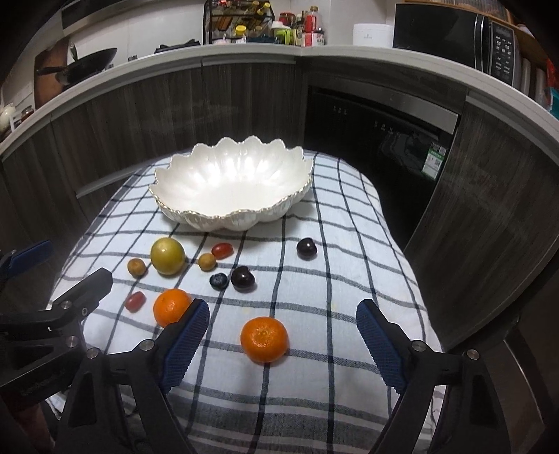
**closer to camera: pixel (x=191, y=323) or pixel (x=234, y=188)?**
Pixel (x=191, y=323)

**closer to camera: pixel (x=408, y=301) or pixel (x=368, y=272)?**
Pixel (x=408, y=301)

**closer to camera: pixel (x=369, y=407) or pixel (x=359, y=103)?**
Pixel (x=369, y=407)

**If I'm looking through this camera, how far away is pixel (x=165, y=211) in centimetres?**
26.7cm

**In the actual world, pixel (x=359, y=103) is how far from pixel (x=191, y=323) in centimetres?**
68.4cm

